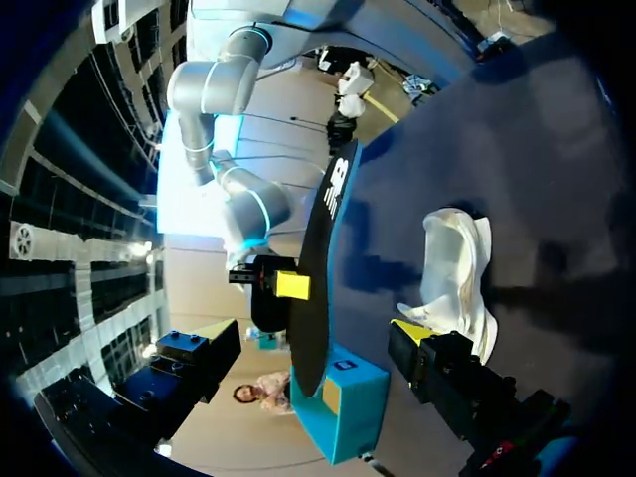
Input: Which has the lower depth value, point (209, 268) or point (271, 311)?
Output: It's point (271, 311).
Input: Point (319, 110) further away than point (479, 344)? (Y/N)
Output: Y.
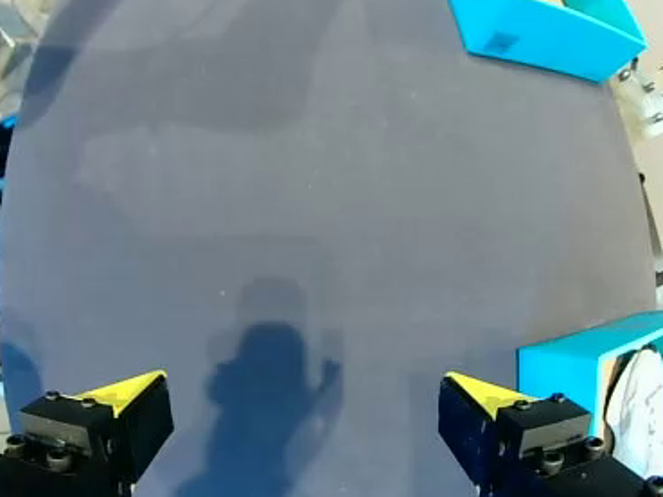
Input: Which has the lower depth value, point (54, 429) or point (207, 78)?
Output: It's point (54, 429).
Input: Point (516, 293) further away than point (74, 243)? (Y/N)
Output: Y.
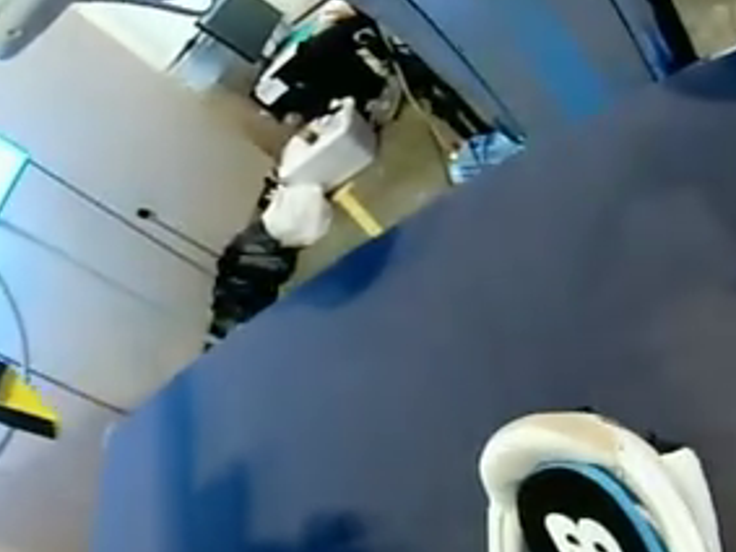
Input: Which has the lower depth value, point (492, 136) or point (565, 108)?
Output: It's point (565, 108).
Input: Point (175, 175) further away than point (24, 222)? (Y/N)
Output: Y.
